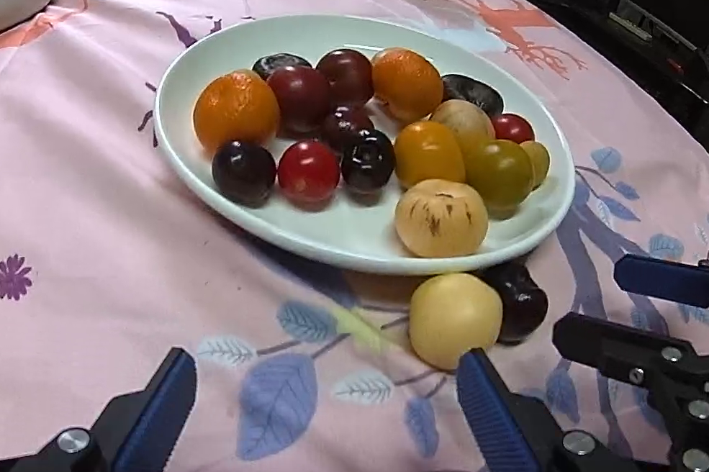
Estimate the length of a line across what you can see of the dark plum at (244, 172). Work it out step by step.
Physical span: about 3.1 cm
Opposite edges: (212, 162), (274, 182)
Span in pixels = sqrt((274 - 212)^2 + (182 - 162)^2) = 65 px
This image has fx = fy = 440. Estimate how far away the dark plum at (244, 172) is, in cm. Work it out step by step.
Distance = focal length * physical span / span in pixels = 440 * 3.1 / 65 = 21.0 cm
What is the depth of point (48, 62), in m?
0.31
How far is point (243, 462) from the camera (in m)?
0.14
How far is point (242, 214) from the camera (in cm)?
17.5
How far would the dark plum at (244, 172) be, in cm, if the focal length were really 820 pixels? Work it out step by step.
Distance = focal length * physical span / span in pixels = 820 * 3.1 / 65 = 39.1 cm
